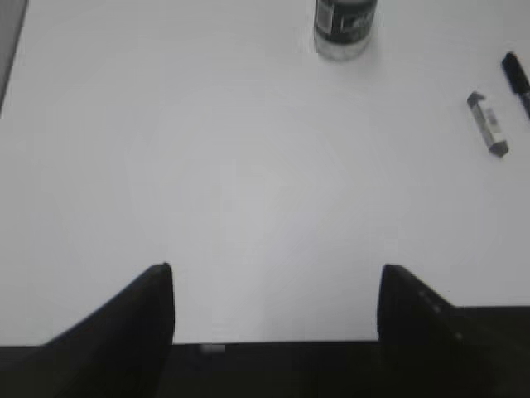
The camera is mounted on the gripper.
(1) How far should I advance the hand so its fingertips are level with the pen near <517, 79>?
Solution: 0.318 m
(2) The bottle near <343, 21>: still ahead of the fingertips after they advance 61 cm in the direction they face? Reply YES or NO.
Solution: NO
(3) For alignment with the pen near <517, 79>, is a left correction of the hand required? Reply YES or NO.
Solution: NO
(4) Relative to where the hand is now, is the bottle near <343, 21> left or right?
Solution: Right
